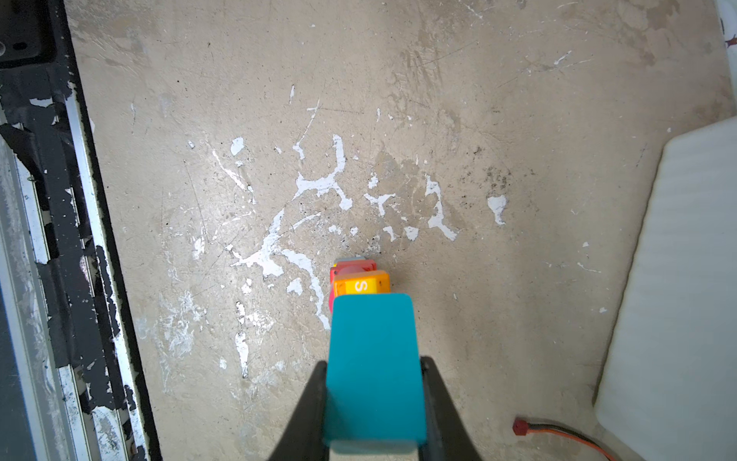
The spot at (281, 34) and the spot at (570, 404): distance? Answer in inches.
approximately 19 inches
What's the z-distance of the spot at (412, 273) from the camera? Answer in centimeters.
approximately 27 centimeters
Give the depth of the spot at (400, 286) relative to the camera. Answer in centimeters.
approximately 27 centimeters
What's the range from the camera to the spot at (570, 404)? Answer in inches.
approximately 11 inches
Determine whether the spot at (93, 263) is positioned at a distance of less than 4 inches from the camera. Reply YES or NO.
NO
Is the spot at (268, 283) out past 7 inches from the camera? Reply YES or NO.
YES
